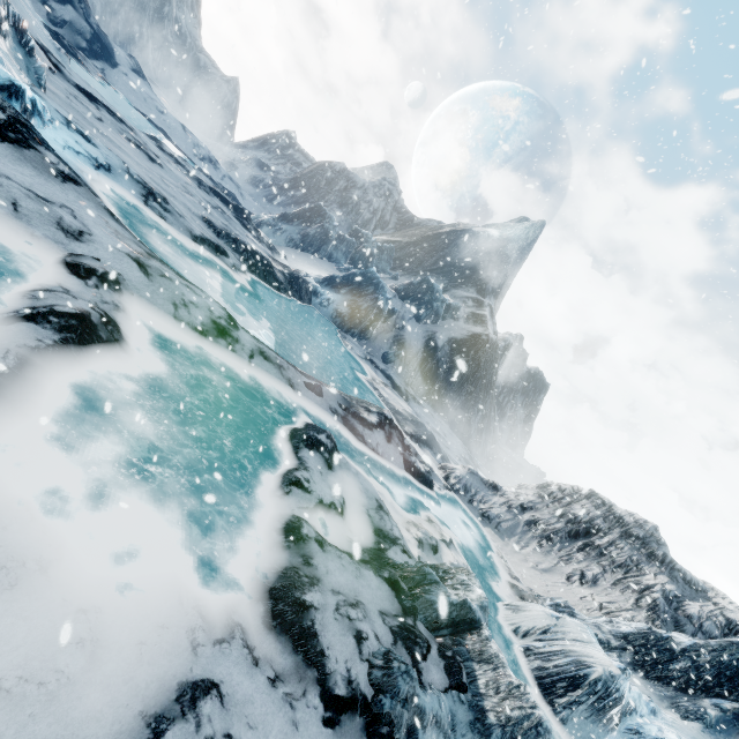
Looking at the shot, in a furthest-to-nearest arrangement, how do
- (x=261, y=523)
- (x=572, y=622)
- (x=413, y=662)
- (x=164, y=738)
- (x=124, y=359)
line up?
(x=572, y=622) → (x=124, y=359) → (x=261, y=523) → (x=413, y=662) → (x=164, y=738)

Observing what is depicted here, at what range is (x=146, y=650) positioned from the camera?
9.74 ft

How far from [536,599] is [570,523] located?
20.2 feet

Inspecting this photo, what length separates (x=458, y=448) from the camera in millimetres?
29062

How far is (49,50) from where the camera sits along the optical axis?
18.5 meters

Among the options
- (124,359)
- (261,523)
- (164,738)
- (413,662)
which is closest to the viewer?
(164,738)

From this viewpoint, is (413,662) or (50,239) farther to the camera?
(50,239)

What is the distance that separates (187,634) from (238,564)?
3.88 feet

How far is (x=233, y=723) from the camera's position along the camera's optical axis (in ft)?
9.46

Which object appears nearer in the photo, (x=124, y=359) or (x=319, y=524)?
(x=124, y=359)

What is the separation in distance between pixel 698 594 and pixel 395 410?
14.5 meters

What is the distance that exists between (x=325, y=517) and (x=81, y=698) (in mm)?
4273

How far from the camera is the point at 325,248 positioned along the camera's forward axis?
1713 inches

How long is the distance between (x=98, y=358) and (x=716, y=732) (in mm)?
15830

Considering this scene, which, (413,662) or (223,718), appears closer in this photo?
(223,718)

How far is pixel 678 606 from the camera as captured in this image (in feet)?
45.7

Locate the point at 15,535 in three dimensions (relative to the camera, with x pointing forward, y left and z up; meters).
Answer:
(2.93, 2.81, -1.31)

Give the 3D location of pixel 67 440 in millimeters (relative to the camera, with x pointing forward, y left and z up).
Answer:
(4086, 3339, -785)

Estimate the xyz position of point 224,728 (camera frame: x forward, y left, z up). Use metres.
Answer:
(2.79, 1.10, -2.71)

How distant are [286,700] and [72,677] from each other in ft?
5.89

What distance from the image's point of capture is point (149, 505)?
4.28 metres

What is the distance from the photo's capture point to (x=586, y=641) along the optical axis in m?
9.05

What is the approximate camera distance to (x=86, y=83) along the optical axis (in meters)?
22.6
